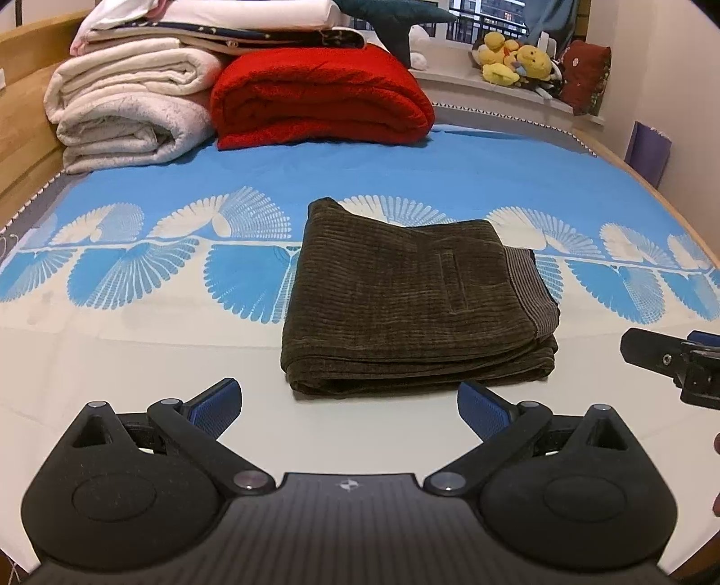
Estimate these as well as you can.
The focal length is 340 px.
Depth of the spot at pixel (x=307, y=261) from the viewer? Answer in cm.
38.8cm, roughly.

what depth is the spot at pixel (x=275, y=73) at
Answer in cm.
Approximately 62.5cm.

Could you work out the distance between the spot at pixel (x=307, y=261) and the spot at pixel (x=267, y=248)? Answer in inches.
Around 5.3in, point to point.

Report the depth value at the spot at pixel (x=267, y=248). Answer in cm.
It's 49.5cm away.

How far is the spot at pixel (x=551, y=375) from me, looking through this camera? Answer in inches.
Close to 13.7in.

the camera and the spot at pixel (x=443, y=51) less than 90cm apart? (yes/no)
No.

